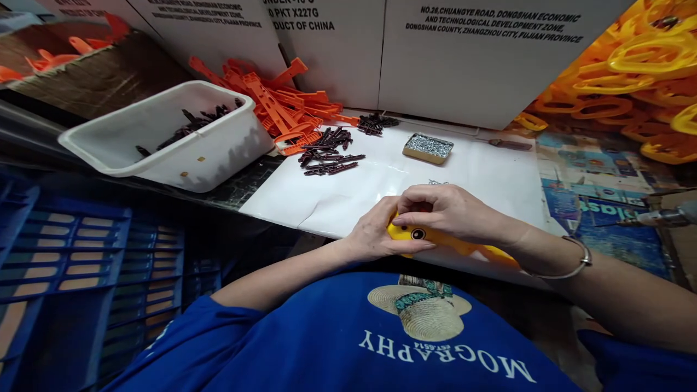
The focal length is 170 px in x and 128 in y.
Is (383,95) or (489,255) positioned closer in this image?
(489,255)

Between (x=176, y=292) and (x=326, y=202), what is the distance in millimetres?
497

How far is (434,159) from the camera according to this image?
1.121ft

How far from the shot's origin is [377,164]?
13.93 inches

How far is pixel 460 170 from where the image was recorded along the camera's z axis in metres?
0.335

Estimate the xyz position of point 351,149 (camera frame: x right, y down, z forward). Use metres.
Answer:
(0.009, -0.135, 0.381)

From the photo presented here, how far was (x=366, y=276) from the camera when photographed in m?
0.250

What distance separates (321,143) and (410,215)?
297 millimetres

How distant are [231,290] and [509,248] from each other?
1.134 ft

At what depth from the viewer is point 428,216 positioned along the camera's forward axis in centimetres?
18.2

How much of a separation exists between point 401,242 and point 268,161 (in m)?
0.343

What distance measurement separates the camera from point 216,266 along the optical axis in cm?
59.1

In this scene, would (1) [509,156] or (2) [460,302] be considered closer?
(2) [460,302]

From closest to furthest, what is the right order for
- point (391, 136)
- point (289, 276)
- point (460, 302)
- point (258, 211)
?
point (460, 302) → point (289, 276) → point (258, 211) → point (391, 136)

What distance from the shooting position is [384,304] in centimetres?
18.7

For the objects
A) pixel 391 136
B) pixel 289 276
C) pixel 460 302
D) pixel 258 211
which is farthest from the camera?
pixel 391 136

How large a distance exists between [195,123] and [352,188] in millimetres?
353

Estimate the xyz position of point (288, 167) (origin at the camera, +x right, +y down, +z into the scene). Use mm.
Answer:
(-123, -79, 373)

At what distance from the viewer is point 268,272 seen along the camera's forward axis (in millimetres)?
262

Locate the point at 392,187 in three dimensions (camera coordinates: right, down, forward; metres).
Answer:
(0.087, -0.022, 0.326)

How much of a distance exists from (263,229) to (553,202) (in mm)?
803

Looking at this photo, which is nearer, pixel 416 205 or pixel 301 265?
pixel 416 205

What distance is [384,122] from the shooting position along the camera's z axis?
0.406 m
